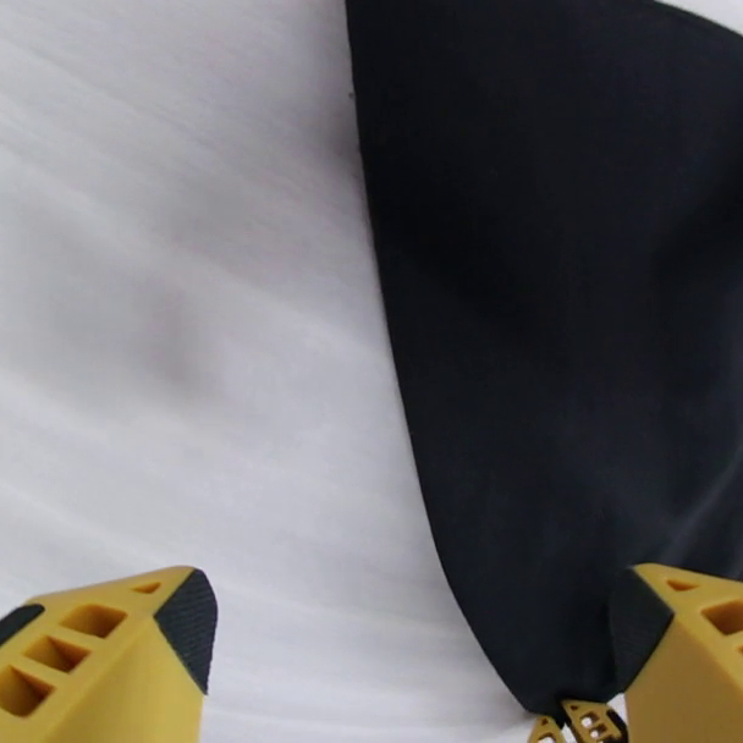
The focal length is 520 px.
### What direction, left or right, puts the gripper in line with the black cloth at 601,304?
Right.

### Moving forward 1 inch along where it's aimed, does the hand stay short of the black cloth at 601,304?
Yep.

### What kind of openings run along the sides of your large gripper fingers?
Angular cut-out holes

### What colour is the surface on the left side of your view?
The surface on the left is white, with some greyish shading.

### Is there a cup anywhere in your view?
No, there is no cup in view.

